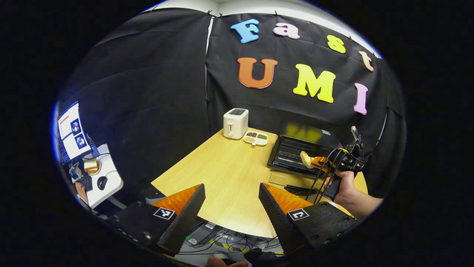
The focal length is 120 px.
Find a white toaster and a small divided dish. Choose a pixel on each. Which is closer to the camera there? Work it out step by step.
White toaster: pixel (235, 123), depth ~ 70.4 cm
Small divided dish: pixel (255, 138), depth ~ 77.9 cm
Compare the depths: 70.4 < 77.9
Answer: white toaster
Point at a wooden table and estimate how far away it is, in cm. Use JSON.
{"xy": [222, 174], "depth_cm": 48.2}
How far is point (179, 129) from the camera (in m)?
0.813
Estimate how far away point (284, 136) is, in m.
0.456
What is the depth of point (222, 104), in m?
1.037
